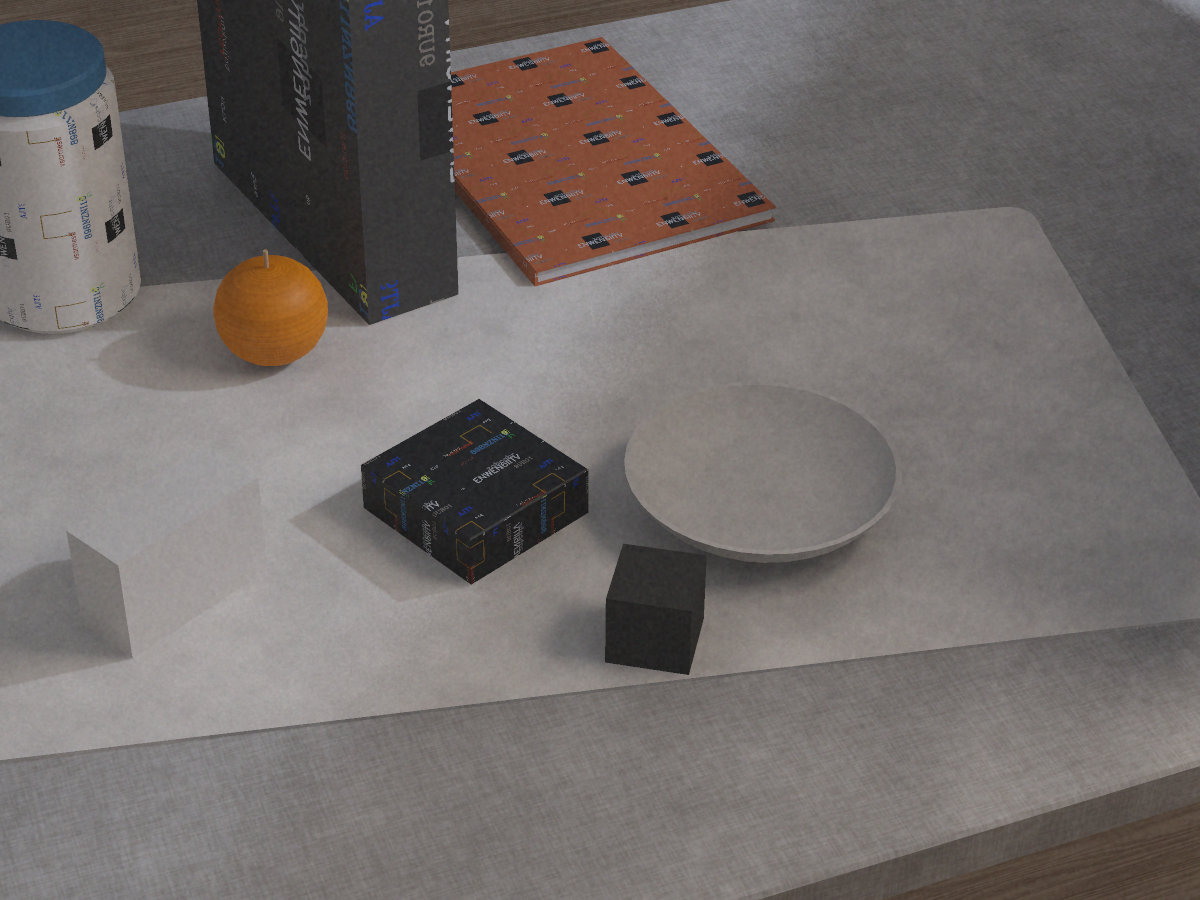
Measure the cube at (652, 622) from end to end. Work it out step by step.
Actual span: about 5.5 cm
Endpoints: (646, 668), (663, 549)
Span in the image = sqrt((663 - 646)^2 + (668 - 549)^2) = 120 px
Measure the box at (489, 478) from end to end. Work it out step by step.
Actual span: about 8.4 cm
Endpoints: (401, 533), (547, 444)
Span in the image = sqrt((547 - 401)^2 + (533 - 444)^2) = 171 px
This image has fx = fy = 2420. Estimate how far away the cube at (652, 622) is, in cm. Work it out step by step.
Distance from the camera = focal length * actual span / span in the image = 2420 * 5.5 / 120 = 110.9 cm
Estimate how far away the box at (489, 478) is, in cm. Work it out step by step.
Distance from the camera = focal length * actual span / span in the image = 2420 * 8.4 / 171 = 118.9 cm
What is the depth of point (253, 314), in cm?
124.6
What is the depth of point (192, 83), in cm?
298.3
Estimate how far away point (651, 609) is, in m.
1.079
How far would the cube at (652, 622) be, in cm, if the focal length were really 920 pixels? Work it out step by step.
Distance from the camera = focal length * actual span / span in the image = 920 * 5.5 / 120 = 42.2 cm
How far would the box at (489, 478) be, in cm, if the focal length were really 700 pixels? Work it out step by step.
Distance from the camera = focal length * actual span / span in the image = 700 * 8.4 / 171 = 34.4 cm
